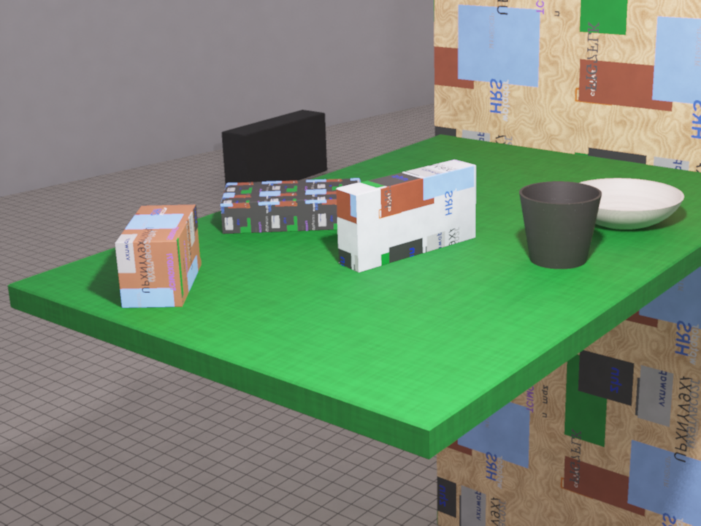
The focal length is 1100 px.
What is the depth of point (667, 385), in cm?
170.4
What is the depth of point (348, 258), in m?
1.236
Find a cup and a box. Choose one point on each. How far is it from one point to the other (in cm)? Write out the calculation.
Cup: at (559, 223), depth ≈ 118.9 cm
Box: at (158, 256), depth ≈ 113.0 cm
Offset in the image plane ≈ 42.5 cm
Depth offset = 118.9 − 113.0 = 5.9 cm
Distance = √(offset in the image plane² + depth offset²) = √(42.5² + 5.9²) = 42.9 cm
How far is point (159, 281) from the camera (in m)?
1.139
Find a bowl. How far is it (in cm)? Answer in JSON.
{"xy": [634, 200], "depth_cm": 140.8}
